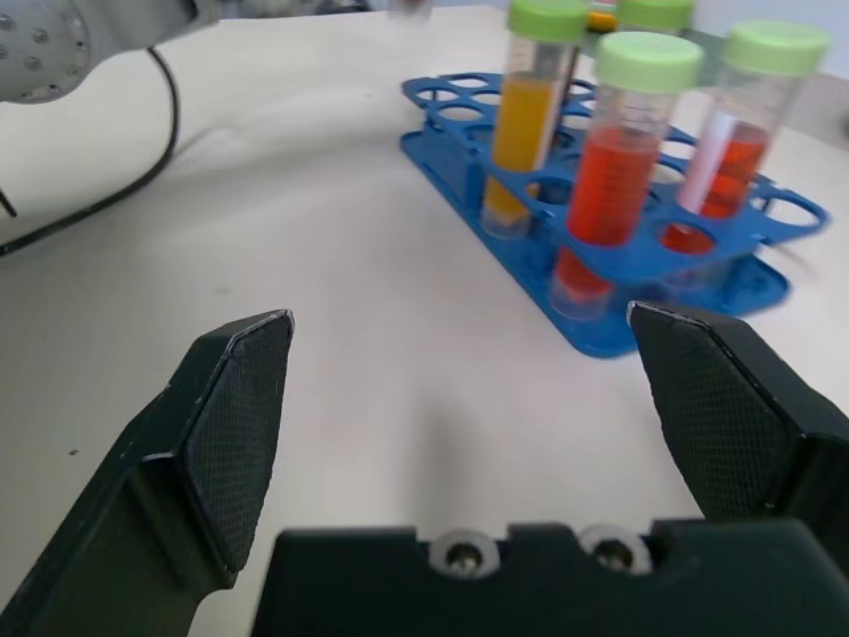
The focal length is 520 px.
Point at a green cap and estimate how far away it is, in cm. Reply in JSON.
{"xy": [771, 47], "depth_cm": 17.9}
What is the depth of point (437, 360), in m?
0.220
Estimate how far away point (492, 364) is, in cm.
21.9
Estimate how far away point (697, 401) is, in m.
0.079
